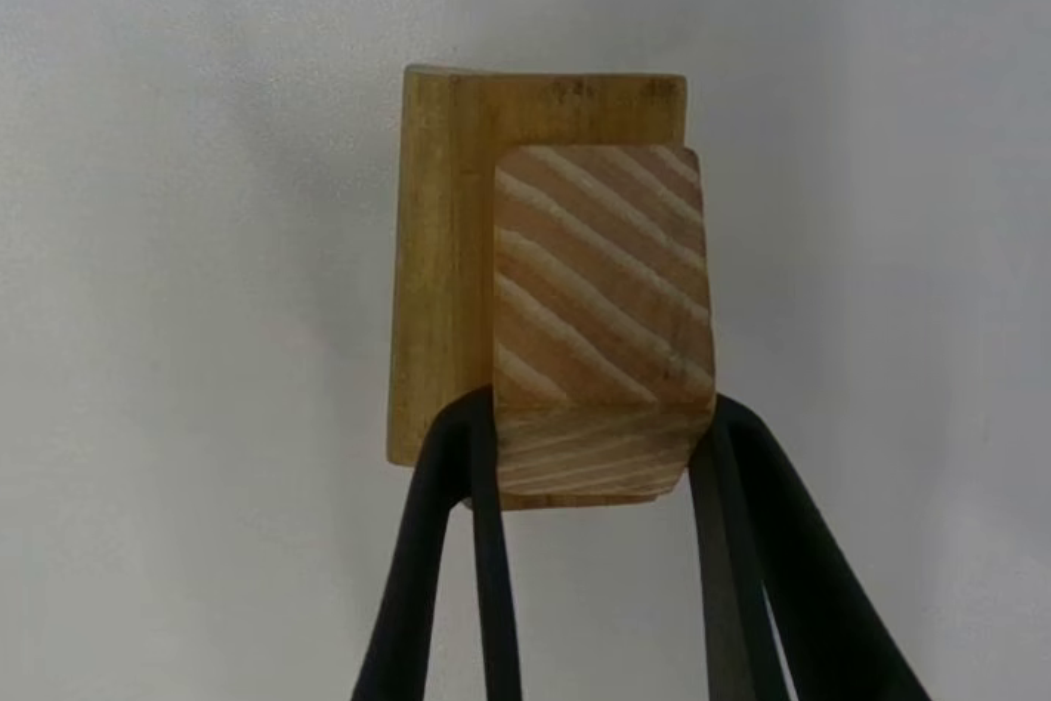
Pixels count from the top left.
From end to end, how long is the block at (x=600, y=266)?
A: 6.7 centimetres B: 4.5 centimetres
B

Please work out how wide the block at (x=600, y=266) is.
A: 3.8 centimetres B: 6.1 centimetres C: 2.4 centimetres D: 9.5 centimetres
C

